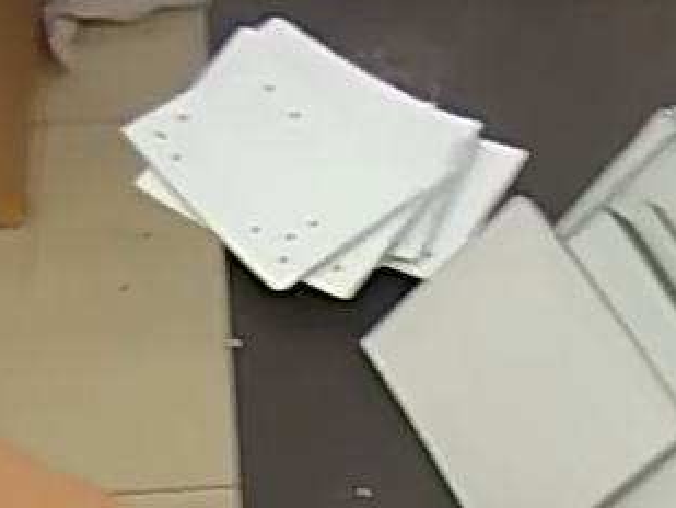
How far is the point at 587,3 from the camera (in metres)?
0.624

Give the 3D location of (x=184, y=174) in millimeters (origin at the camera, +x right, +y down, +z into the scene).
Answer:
(-61, -32, 548)

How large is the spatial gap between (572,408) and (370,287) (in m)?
0.100

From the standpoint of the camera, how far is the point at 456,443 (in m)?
0.476

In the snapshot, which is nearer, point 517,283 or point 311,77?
point 517,283

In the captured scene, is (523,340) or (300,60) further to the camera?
(300,60)

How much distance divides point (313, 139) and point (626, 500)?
8.28 inches

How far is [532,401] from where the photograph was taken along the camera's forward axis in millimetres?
461

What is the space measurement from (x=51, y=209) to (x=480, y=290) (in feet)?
4.756

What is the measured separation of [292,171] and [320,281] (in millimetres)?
55

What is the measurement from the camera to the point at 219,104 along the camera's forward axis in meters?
0.563

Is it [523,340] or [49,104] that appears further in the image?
[49,104]

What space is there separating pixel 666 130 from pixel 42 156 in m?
1.460

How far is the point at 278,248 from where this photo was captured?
0.529 meters

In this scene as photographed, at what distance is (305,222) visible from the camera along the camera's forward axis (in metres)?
0.530

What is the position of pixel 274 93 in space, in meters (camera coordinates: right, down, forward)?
(-0.026, -0.066, 0.567)

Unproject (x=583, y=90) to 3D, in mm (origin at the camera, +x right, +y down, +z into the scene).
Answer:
(115, -77, 638)

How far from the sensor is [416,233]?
527mm

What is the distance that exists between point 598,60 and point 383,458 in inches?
9.60

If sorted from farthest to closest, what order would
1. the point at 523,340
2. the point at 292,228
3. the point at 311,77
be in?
the point at 311,77 → the point at 292,228 → the point at 523,340

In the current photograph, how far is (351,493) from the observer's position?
1.550 ft

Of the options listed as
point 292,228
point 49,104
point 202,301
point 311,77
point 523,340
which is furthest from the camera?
point 49,104

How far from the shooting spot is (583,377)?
1.482ft
